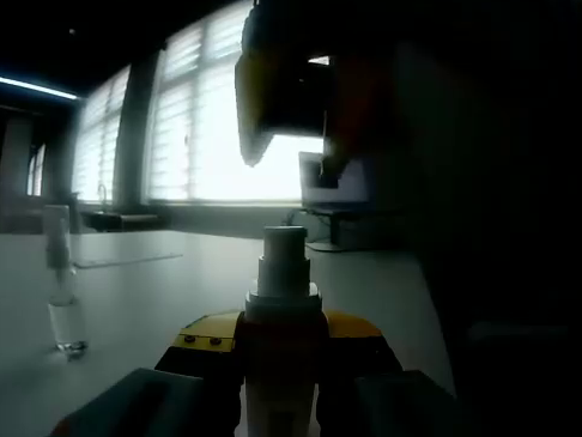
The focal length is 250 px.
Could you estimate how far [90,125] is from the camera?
271.2 centimetres

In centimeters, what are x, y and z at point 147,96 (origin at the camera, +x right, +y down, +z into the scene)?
(-146.0, -125.0, 211.6)

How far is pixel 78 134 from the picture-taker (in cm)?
291.5

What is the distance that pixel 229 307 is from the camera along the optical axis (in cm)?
30.3

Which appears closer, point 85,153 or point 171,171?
point 171,171

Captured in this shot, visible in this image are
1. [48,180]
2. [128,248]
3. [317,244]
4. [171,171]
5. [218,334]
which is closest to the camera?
[218,334]

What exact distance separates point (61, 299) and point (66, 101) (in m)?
4.691

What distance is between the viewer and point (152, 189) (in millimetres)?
2042

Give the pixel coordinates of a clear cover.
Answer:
(62, 295)

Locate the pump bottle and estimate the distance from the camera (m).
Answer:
(279, 405), 0.088 m

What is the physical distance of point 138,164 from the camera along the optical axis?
2114mm

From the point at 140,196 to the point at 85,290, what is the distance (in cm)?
214.0

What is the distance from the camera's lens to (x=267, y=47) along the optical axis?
0.102 meters

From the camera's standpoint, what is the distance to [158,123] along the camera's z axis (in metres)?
2.051

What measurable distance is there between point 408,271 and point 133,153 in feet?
8.450

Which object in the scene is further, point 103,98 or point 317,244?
point 103,98

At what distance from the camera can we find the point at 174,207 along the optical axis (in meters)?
1.868

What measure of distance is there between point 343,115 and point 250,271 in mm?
455

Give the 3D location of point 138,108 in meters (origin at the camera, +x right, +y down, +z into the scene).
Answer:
(-1.603, -1.155, 2.172)
